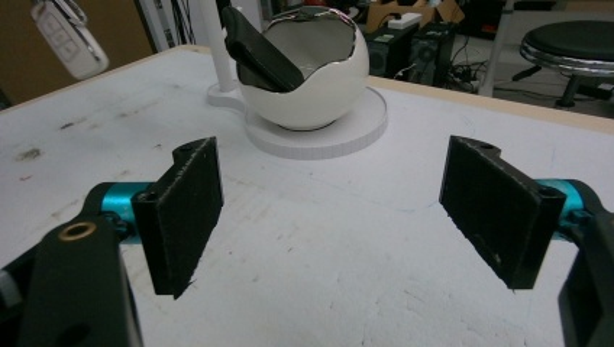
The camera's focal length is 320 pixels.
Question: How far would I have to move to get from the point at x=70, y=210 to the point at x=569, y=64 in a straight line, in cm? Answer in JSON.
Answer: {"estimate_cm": 106.5}

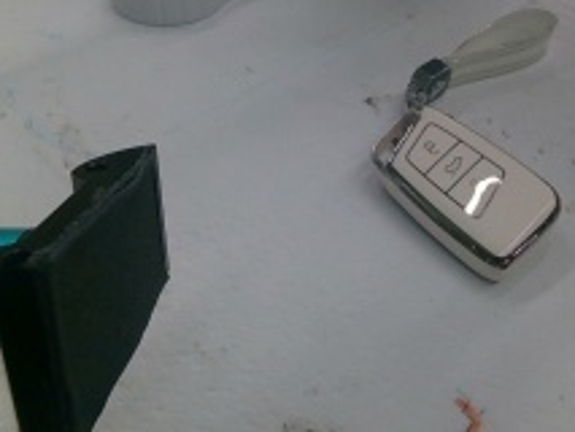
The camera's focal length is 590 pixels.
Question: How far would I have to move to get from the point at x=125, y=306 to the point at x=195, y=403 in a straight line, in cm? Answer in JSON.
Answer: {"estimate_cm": 8.8}

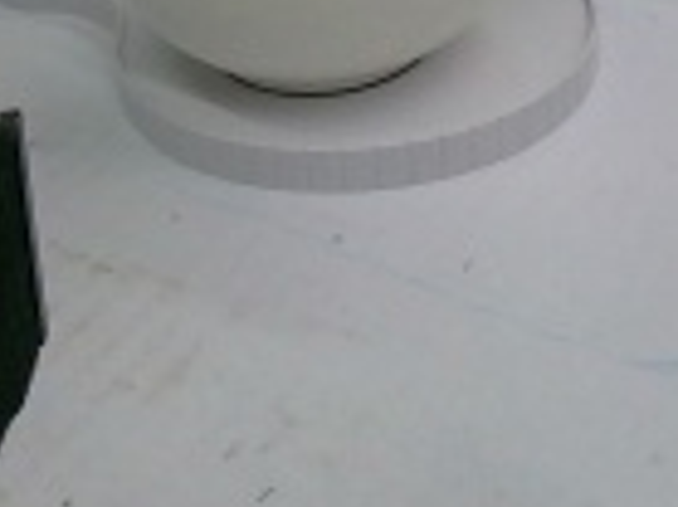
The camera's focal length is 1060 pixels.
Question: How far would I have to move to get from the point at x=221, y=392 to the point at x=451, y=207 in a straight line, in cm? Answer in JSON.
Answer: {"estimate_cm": 9.0}

